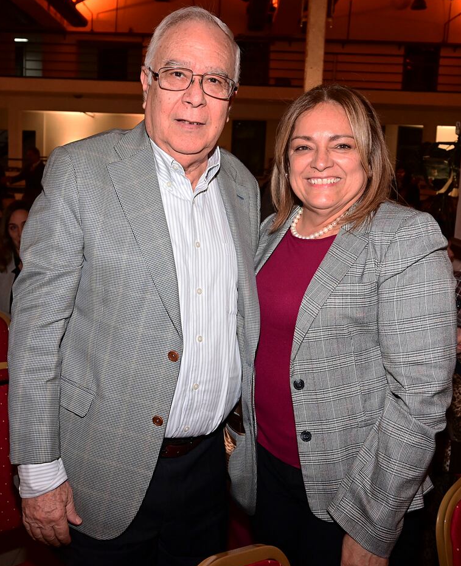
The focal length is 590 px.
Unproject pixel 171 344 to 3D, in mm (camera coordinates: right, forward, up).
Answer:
(-160, 1586, -165)

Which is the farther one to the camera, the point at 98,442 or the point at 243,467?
the point at 243,467

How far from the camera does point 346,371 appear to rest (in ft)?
5.50

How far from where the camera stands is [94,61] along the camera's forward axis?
55.5ft

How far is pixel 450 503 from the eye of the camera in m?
1.47

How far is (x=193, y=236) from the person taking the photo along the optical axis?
1.72 m

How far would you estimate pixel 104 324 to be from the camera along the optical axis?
5.19 feet

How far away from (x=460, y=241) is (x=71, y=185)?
3838 mm

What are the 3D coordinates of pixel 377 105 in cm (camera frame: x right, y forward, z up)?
(362, 1448, 437)

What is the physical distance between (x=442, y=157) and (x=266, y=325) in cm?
402

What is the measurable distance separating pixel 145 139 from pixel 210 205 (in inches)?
11.4

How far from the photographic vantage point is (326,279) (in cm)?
168

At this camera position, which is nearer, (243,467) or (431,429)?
(431,429)

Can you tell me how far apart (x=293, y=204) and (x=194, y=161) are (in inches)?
18.2

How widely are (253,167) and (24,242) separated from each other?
1580cm

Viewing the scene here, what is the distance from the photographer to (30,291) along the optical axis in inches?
60.2

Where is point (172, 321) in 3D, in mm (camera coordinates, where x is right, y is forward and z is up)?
(-156, 1578, -103)

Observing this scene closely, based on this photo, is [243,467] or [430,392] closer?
[430,392]

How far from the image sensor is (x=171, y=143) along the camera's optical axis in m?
1.71

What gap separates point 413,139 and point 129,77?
830 cm

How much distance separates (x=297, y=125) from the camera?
6.08 feet
